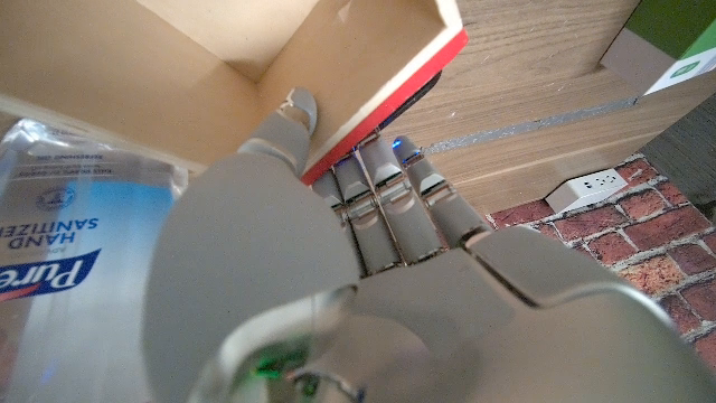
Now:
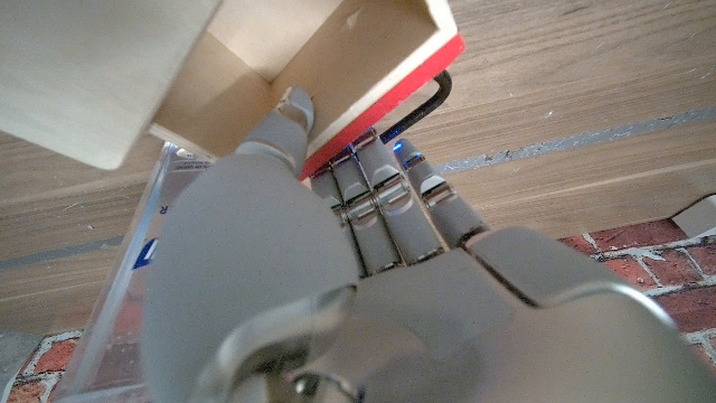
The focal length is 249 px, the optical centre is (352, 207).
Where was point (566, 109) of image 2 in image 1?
[465, 110]
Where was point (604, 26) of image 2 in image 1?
[489, 41]
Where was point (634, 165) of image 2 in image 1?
[518, 158]
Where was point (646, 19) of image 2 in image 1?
[518, 39]
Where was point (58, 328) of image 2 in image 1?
out of view
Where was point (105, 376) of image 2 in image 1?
out of view
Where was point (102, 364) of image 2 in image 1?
out of view
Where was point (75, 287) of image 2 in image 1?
out of view
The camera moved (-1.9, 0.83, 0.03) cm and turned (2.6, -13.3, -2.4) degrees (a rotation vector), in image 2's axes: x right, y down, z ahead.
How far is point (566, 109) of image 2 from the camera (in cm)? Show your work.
Match in image 1: (465, 110)
Lens distortion: small, but non-square pixels can throw off triangulation
Depth ~ 24.9 cm
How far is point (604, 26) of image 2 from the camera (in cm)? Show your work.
Match in image 1: (489, 41)
Lens distortion: small, but non-square pixels can throw off triangulation
Depth ~ 19.2 cm
